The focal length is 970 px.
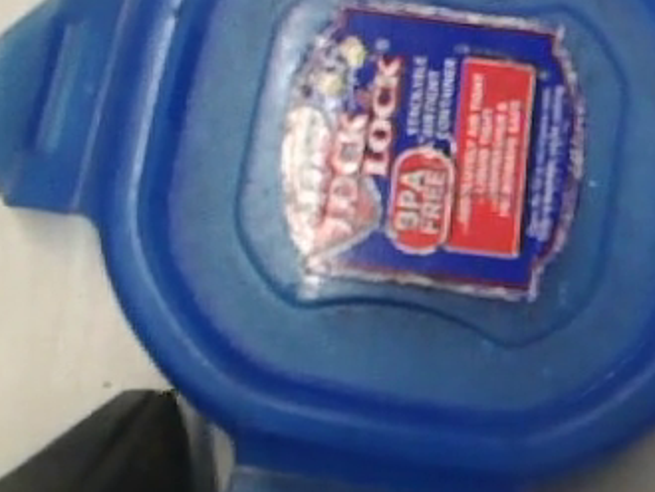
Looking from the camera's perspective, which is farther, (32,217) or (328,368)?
(32,217)

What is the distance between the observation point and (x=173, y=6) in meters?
0.122

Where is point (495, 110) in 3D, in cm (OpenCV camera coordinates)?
(2.0, -1.6, 11.6)

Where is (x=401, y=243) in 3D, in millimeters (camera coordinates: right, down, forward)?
(9, 0, 113)

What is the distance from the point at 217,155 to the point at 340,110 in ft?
0.051

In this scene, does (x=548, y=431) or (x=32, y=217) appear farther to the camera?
(x=32, y=217)

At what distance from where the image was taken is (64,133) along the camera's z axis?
0.405 ft

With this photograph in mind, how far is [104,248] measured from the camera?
0.389ft

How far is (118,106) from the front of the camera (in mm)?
122

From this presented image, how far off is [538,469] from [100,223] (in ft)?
0.192

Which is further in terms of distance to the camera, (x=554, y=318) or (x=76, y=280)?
(x=76, y=280)

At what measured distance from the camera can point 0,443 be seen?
0.419 ft

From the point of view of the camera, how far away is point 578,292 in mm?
112

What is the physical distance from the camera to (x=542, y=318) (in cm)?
11.1

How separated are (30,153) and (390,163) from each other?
0.044 meters

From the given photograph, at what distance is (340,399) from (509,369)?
20mm

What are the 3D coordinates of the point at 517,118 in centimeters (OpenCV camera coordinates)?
(2.3, -1.5, 11.5)

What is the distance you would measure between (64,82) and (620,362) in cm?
7.5

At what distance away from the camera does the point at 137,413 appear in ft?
0.359

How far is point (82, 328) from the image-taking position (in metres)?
0.130

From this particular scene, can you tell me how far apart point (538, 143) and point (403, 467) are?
0.041 m
